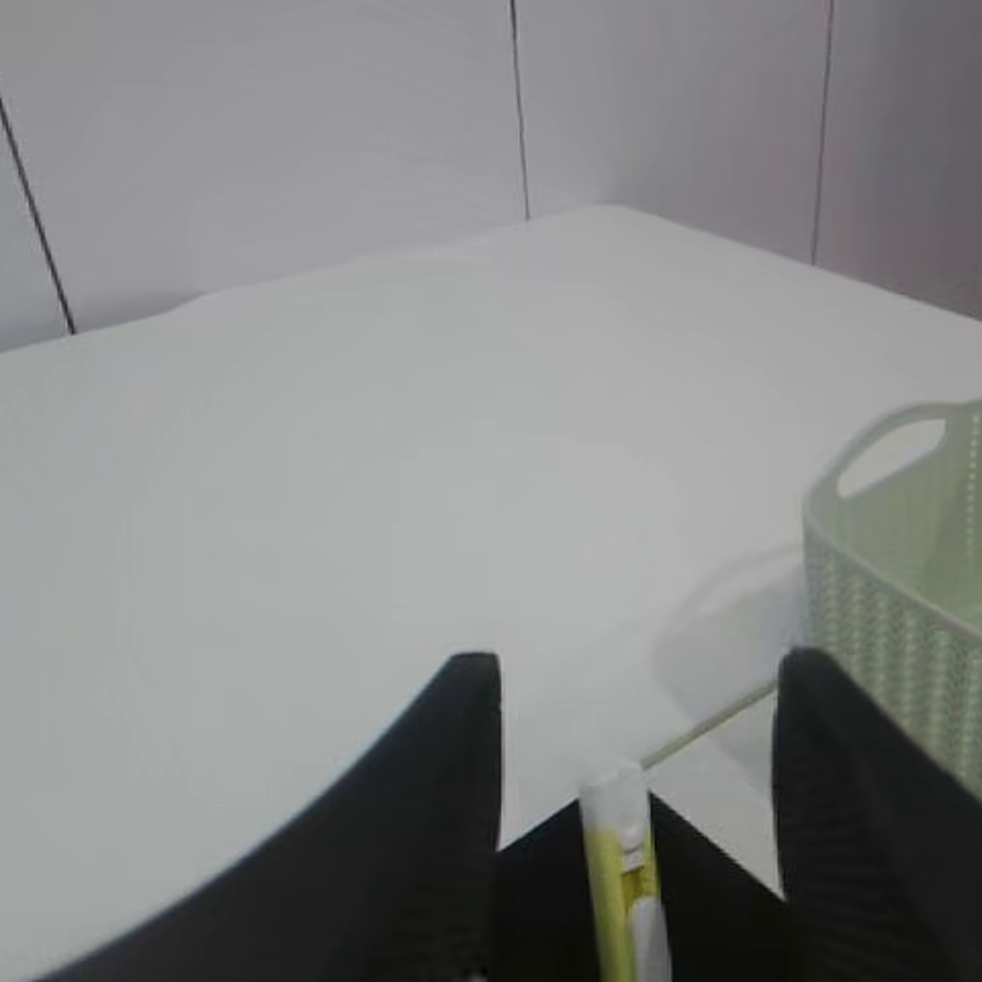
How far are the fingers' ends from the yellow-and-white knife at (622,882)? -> About 4.2 inches straight-line.
